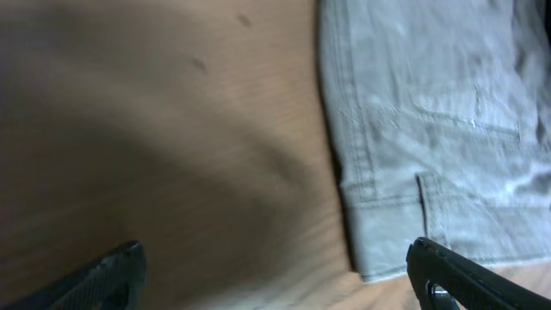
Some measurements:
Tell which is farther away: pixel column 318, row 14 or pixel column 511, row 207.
pixel column 511, row 207
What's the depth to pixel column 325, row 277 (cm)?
13.8 centimeters
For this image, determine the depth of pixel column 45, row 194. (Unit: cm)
9.7 centimeters
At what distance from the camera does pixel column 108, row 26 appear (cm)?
11.8 centimeters
